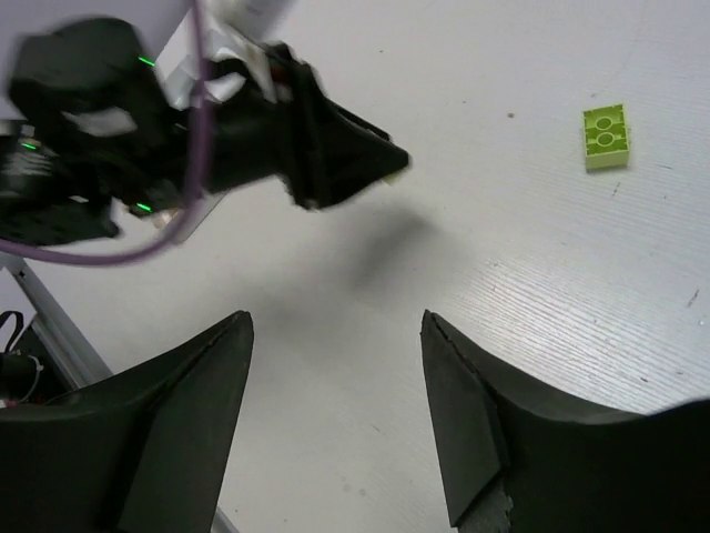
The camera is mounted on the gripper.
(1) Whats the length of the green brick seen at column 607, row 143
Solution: About 0.052 m.
